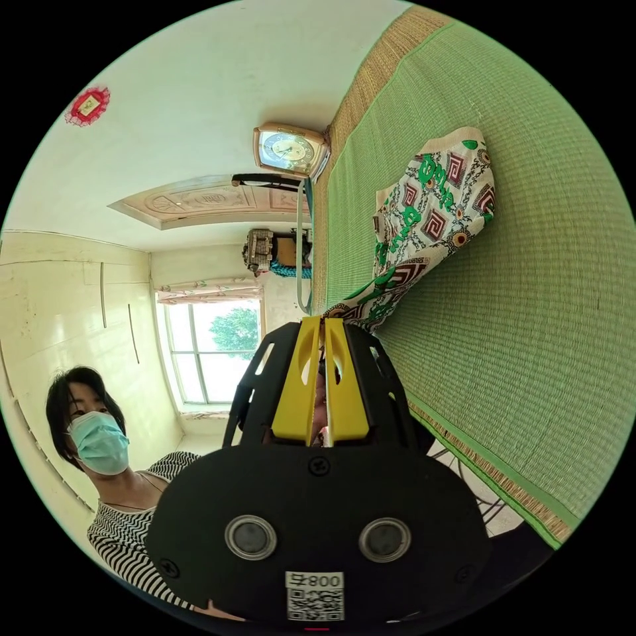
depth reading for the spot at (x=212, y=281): 2.6 m
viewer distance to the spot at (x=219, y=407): 3.3 m
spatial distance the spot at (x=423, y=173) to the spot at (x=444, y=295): 0.2 m
